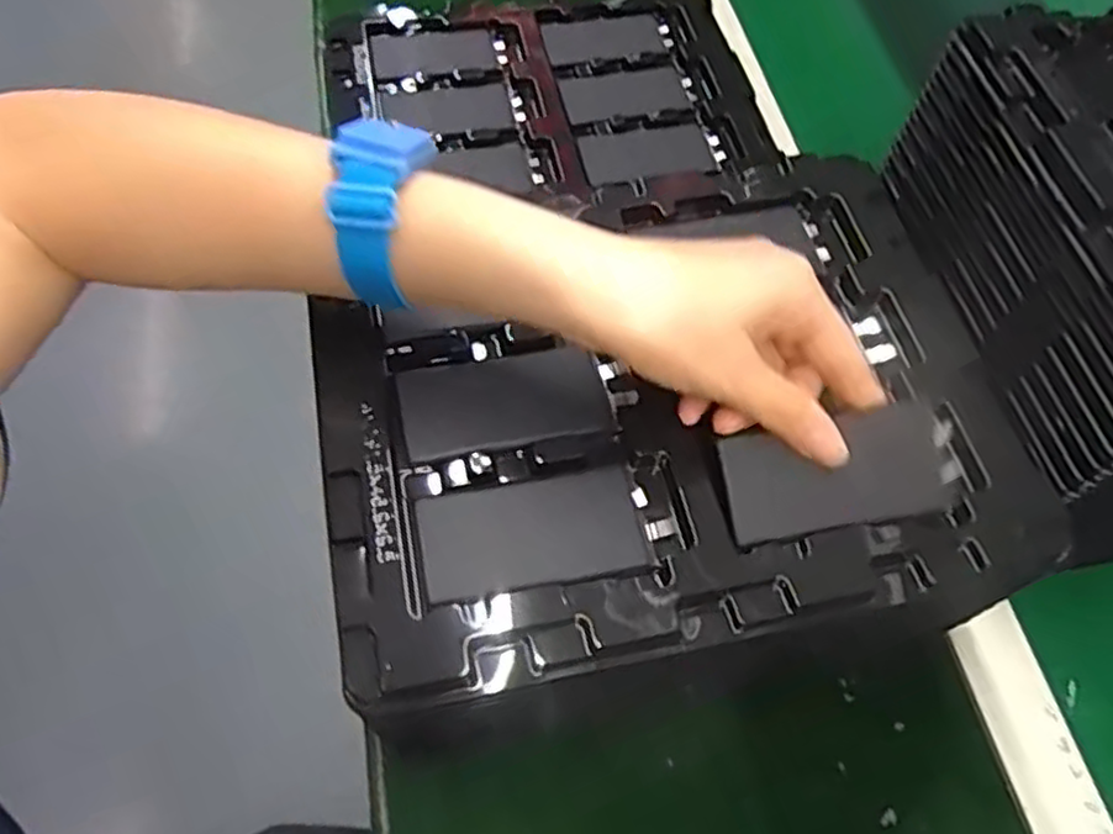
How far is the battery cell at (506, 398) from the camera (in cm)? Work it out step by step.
Endpoints: (401, 421), (605, 386)
True size ≈ 8.5 cm
Size in pixels = √((605 - 401)² + (421 - 386)²) = 207 px
Focal length ≈ 830 px
Distance = focal length · true size / size in pixels = 830 · 8.5 / 207 = 34.1 cm
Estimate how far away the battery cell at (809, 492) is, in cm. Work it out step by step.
Endpoints: (726, 495), (944, 452)
True size ≈ 8.6 cm
Size in pixels = √((944 - 726)² + (495 - 452)²) = 222 px
Distance = focal length · true size / size in pixels = 830 · 8.6 / 222 = 32.2 cm
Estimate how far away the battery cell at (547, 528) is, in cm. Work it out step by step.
Endpoints: (420, 553), (636, 515)
True size ≈ 8.3 cm
Size in pixels = √((636 - 420)² + (553 - 515)²) = 219 px
Distance = focal length · true size / size in pixels = 830 · 8.3 / 219 = 31.5 cm
